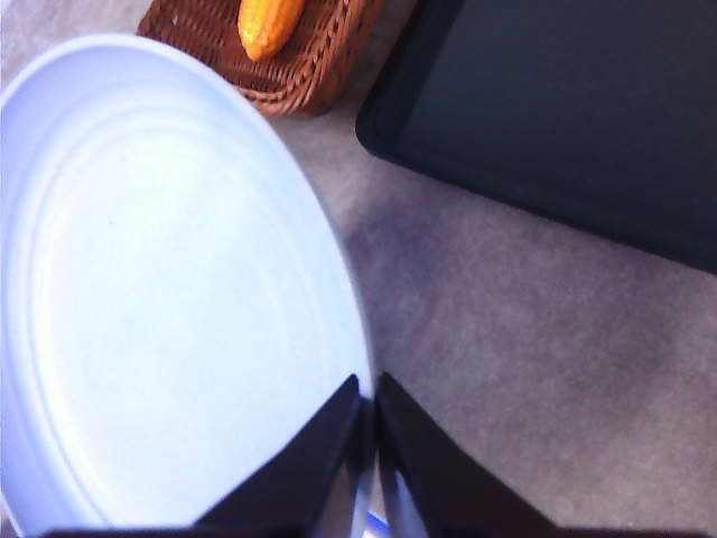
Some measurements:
Give me the depth of the plate at (169, 291). Report lengths in millimeters.
168 mm.
Point (680, 285) is it farther from camera than point (191, 122)?
Yes.
distance camera point (424, 401)
Report lengths in millimeters.
288 mm.
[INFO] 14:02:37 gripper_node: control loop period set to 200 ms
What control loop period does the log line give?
200 ms
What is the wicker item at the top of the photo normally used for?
Holding or carrying things
Give me the depth of point (379, 96). Report lengths in millimeters.
353 mm.
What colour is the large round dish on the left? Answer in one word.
White
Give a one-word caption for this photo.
Tableware
